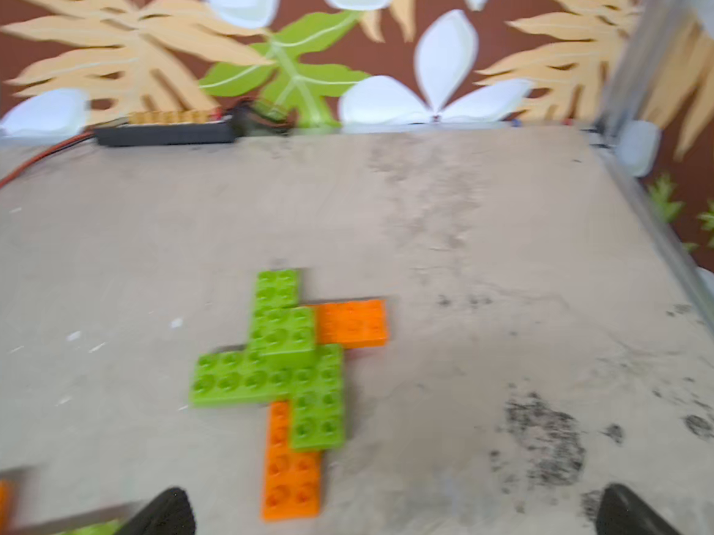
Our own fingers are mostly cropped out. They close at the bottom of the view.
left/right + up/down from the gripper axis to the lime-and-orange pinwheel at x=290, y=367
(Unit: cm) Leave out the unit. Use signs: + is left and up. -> (6.7, -8.2)
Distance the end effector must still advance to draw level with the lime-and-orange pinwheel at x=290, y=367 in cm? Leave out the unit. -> 15.2
